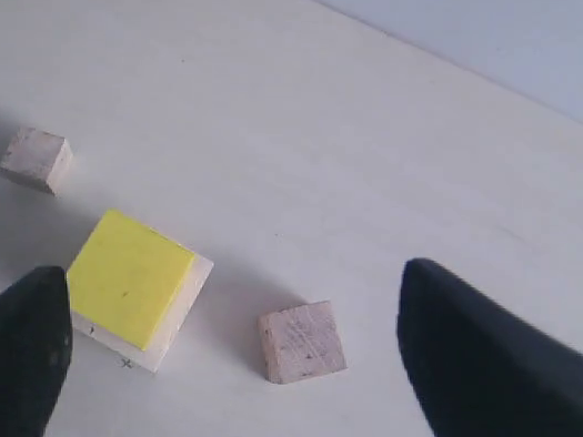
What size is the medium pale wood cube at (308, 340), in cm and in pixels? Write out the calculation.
Actual size ≈ 5.7 cm
Edges: (264, 351), (336, 334)
Apparent size = √((336 - 264)² + (351 - 334)²) = 74 px
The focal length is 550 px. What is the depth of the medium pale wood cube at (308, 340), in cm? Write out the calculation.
Depth = focal length × actual size / apparent size = 550 × 5.7 / 74 = 42.4 cm
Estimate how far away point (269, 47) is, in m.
0.536
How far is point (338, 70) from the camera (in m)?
0.535
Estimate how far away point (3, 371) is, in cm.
9.0
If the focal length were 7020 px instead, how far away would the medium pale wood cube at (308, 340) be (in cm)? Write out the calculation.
Depth = focal length × actual size / apparent size = 7020 × 5.7 / 74 = 540.7 cm
